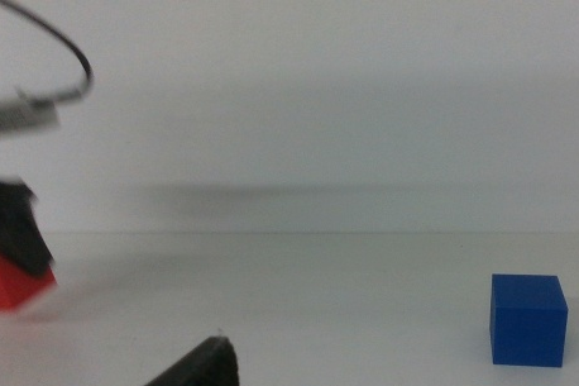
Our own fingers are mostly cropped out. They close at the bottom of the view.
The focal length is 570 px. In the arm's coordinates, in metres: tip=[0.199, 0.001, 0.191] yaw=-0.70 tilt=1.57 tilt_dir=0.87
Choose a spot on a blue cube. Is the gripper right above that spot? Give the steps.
Blue cube: pixel (529, 320)
Going straight down, the gripper lands: below the picture
Offset right in the picture: about 0.093 m
Offset up in the picture: about 0.263 m
Picture right, in the arm's axes = (cos(yaw), sin(yaw)) = (cos(-0.70), sin(-0.70)) = (0.765, -0.644)
Picture up, in the arm's axes = (-sin(yaw), cos(yaw)) = (0.644, 0.765)
Move = offset right * picture right + offset up * picture up = 0.093 * (0.765, -0.644) + 0.263 * (0.644, 0.765) = (0.241, 0.141) m
Goal = tip + move = (0.199, 0.001) + (0.241, 0.141) = (0.440, 0.142) m
Length of the move = sqrt(0.241^2 + 0.141^2) = 0.279 m
Lined up (within 0.02 m)? 0.279 >= 0.02, so no
